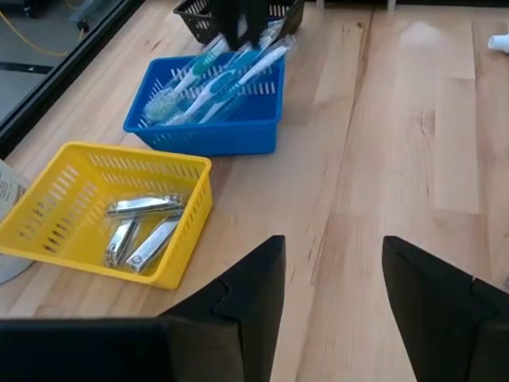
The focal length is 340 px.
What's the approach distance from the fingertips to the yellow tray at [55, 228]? 18.6 cm.
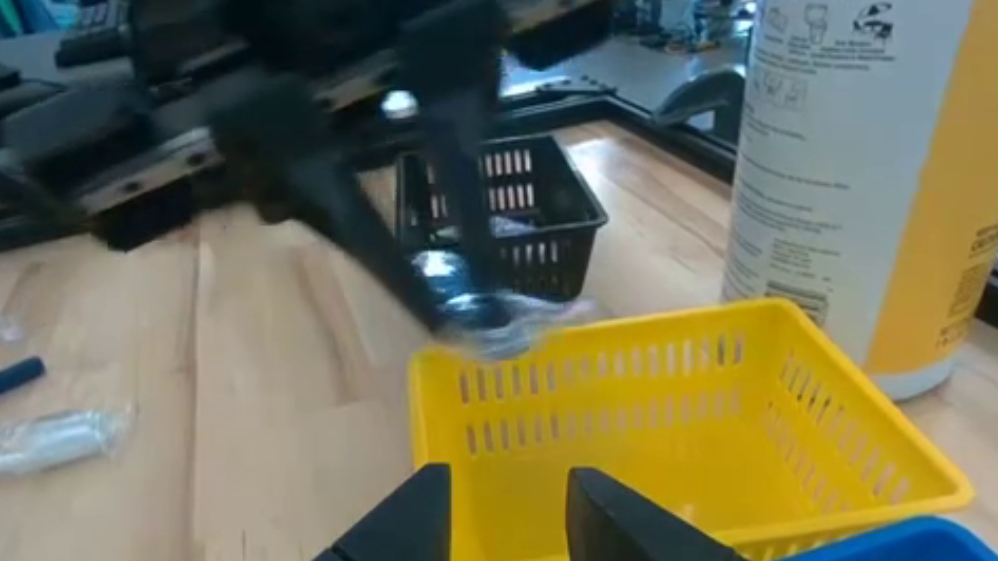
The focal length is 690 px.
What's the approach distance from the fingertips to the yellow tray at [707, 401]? 17.0 cm.
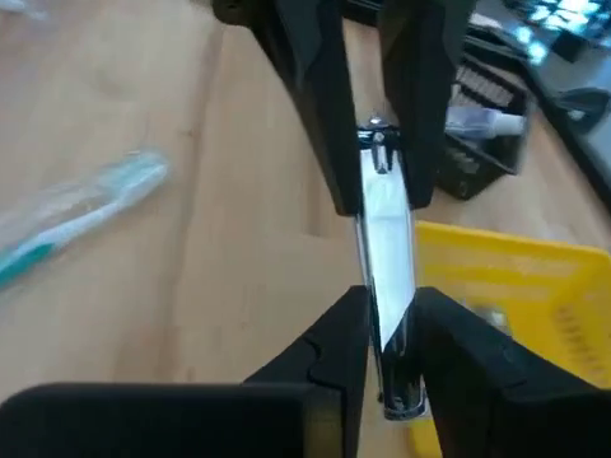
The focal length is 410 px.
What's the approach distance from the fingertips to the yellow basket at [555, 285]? 15.0 cm.
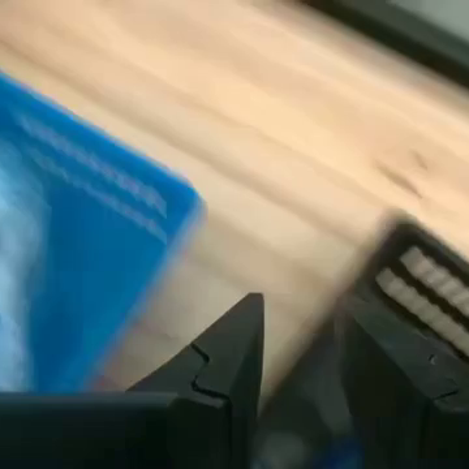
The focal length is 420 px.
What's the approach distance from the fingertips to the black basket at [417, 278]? 7.0 cm.
